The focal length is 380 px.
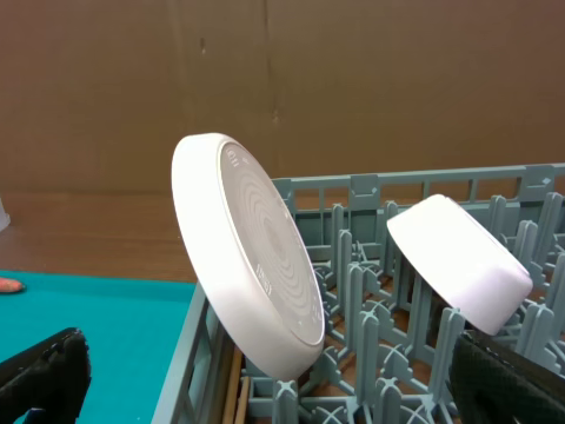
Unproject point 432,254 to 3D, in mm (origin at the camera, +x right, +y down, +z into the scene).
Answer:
(106, 30, 275)

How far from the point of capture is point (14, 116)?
67.7cm

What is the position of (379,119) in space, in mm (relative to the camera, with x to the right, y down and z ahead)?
(142, -135, 564)

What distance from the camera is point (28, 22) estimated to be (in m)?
0.595

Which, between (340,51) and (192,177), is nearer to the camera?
(192,177)

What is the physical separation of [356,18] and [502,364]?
20.69 inches

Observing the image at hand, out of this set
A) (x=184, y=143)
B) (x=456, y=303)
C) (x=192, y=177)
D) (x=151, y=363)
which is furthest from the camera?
(x=151, y=363)

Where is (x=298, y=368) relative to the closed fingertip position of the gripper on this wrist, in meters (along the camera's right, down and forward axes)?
(0.013, 0.057, 0.130)

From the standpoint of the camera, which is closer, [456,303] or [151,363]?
[456,303]

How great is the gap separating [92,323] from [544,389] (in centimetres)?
40.1

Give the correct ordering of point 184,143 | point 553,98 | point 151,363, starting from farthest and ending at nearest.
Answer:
1. point 553,98
2. point 151,363
3. point 184,143

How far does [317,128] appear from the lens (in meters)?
0.586

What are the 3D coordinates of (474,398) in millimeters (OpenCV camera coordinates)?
(43, 42, 87)

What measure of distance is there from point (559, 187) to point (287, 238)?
0.335 metres

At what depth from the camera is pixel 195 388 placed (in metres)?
0.220

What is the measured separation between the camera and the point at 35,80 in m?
0.638

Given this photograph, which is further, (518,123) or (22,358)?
(518,123)

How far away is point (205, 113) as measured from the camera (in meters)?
0.608

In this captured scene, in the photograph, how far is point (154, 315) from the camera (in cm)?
38.6

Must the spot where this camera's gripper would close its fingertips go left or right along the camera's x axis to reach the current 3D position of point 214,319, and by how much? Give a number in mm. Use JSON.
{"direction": "left", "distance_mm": 42}

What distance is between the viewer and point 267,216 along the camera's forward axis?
27.7cm

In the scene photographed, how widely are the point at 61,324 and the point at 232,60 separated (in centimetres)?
41.5

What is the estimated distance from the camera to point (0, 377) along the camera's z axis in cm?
6.6

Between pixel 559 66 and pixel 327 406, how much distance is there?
0.510 m

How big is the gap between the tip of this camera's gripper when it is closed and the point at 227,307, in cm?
10.0

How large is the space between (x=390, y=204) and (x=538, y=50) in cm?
30.7

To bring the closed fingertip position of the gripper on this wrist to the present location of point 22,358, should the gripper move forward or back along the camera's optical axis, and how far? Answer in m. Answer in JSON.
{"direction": "back", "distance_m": 0.022}
